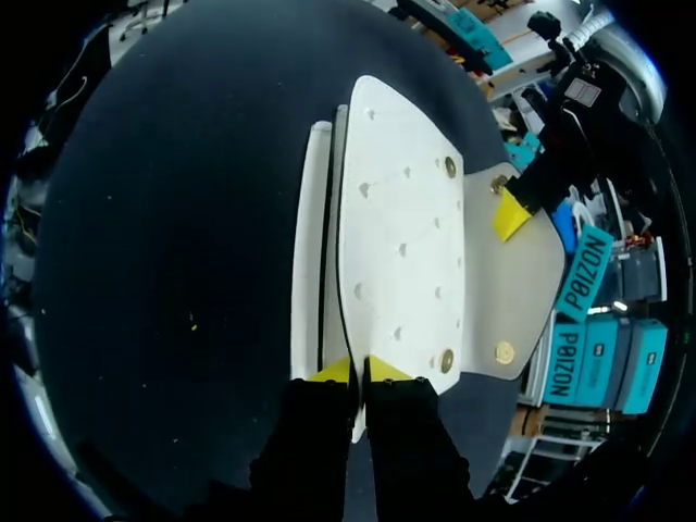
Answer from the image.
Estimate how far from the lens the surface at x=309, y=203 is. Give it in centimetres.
14.2 cm

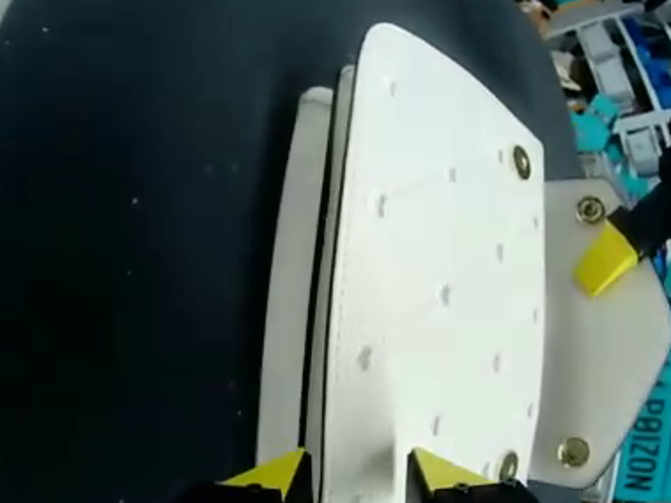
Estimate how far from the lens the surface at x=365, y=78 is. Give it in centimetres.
12.4 cm

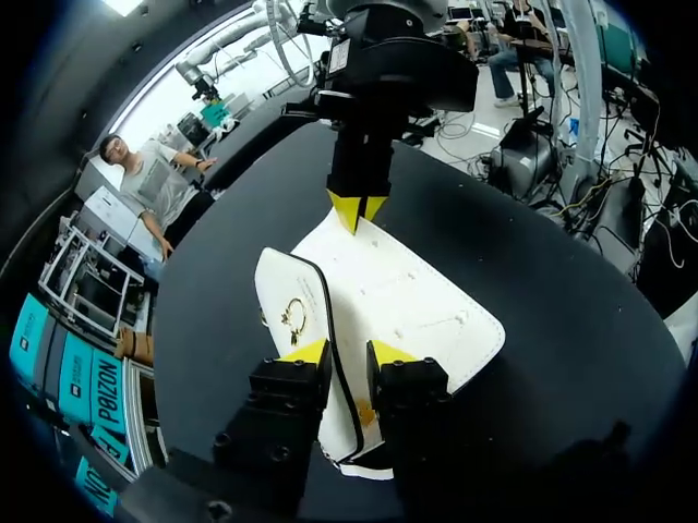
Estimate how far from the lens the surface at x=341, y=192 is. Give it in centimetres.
18.7 cm

